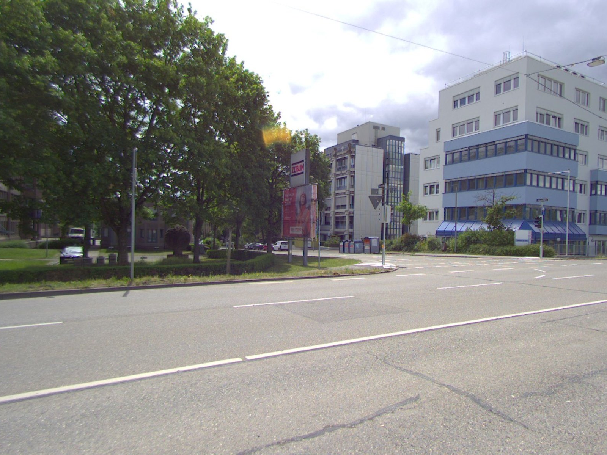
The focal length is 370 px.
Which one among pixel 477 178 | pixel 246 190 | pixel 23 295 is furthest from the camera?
pixel 477 178

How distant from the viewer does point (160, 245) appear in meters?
48.9

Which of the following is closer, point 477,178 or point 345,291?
point 345,291

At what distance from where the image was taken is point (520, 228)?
108 feet

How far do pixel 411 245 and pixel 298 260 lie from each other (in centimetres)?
2289

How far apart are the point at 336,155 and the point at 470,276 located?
60.3m

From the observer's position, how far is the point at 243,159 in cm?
2302

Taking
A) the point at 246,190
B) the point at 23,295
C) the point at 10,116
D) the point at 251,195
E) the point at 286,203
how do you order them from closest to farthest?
the point at 23,295
the point at 10,116
the point at 251,195
the point at 286,203
the point at 246,190

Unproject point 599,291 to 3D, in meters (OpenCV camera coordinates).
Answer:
(7.76, 1.61, 9.69)

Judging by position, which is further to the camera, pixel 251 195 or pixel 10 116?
pixel 251 195

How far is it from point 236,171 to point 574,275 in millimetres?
16672

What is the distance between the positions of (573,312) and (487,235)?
97.0 ft

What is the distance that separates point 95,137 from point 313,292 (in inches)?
491

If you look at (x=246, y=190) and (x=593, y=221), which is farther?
(x=593, y=221)

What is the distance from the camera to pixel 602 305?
779 cm

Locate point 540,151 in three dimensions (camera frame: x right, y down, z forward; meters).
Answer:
(26.84, -8.35, 42.17)

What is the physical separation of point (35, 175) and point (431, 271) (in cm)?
1533

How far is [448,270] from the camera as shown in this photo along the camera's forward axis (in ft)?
49.7

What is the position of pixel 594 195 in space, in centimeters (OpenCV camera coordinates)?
(3751, -392, 4780)

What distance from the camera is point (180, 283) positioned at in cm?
1064

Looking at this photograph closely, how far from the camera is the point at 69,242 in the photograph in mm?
45799

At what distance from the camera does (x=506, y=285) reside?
10.7 m

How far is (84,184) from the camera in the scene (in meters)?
15.7
